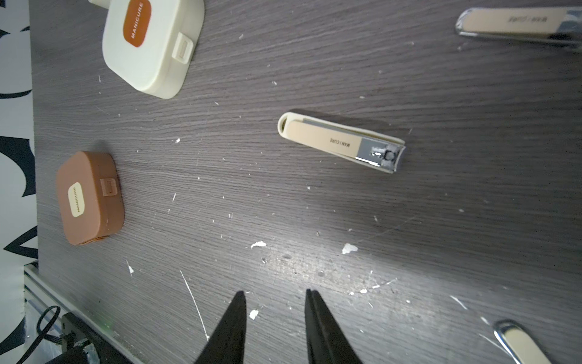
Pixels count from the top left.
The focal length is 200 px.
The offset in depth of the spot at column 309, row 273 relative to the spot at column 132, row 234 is -10.5 cm.
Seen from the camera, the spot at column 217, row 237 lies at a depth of 20.2 cm.
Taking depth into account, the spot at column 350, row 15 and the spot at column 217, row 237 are 20.2 cm apart.
